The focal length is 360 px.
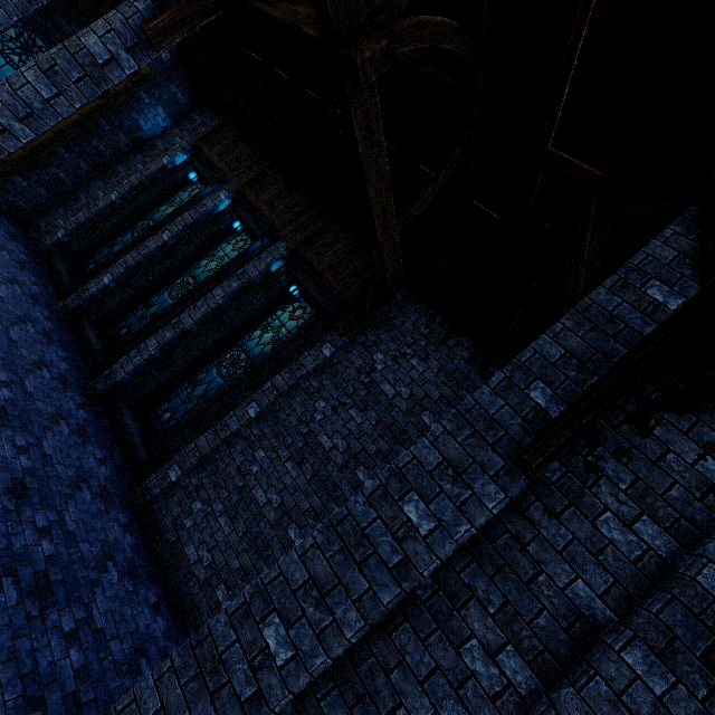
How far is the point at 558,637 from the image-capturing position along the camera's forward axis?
273 cm

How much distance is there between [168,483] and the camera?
7020 millimetres

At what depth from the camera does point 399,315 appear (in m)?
7.49

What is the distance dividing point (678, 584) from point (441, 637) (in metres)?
1.75

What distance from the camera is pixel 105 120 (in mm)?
10984

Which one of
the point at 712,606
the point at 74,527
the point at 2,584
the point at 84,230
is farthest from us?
the point at 84,230

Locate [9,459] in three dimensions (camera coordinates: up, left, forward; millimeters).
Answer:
(-1559, 5308, 5453)

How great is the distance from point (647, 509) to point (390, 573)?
2159 millimetres

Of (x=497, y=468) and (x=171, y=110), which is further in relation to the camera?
(x=171, y=110)

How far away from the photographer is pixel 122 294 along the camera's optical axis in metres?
9.70

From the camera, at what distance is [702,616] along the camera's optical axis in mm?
2398

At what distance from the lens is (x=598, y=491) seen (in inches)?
120

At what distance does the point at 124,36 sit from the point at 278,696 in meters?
7.34

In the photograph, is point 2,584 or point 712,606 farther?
point 2,584

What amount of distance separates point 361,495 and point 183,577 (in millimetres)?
5216

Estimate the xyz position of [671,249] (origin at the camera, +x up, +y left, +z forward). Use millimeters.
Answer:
(1032, -3012, 3424)

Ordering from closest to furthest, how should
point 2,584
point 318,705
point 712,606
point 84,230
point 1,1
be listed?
point 712,606 < point 318,705 < point 2,584 < point 1,1 < point 84,230

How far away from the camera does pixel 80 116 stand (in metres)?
10.3

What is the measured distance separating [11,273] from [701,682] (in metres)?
13.5

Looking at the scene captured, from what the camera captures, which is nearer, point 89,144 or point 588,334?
point 588,334

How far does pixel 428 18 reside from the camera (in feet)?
12.9

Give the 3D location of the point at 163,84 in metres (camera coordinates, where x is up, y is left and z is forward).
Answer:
(8.59, 6.10, 11.24)

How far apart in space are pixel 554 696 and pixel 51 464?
748 cm
